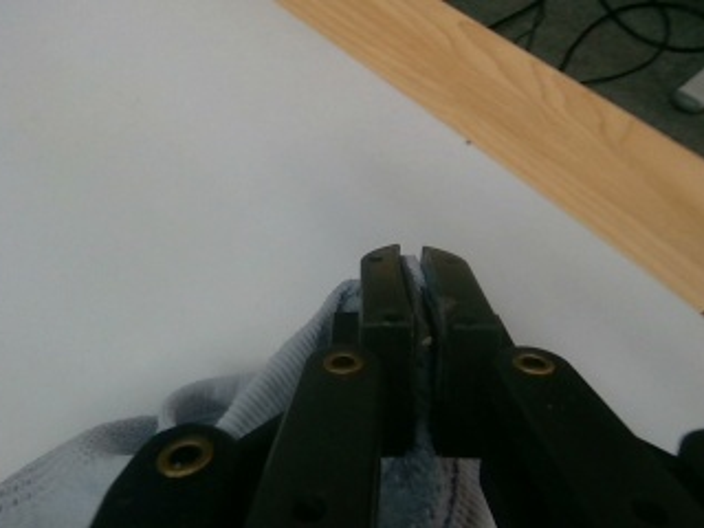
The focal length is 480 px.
Q: Which is at less depth: the spot at pixel (456, 161) or the spot at pixel (467, 95)?
A: The spot at pixel (456, 161).
Q: For this image, determine the depth of the spot at pixel (201, 243). Roughly is fine.
A: 8 inches.
Q: Work out how far the spot at pixel (680, 309) is from the camera's viewpoint. Roughly is fine.
A: 8 inches.
Q: From the camera, how far is the spot at pixel (207, 287)? Roughly is fine.
A: 8 inches.
Q: For the log: distance between the spot at pixel (456, 161) and the spot at pixel (680, 309)? Roughly is fine.
A: 4 inches.
Q: What's the depth to the spot at pixel (12, 95)? Roughly is fine.
A: 10 inches.
Q: Estimate how far from the lens the spot at pixel (71, 324) is. Roughly is fine.
A: 8 inches.
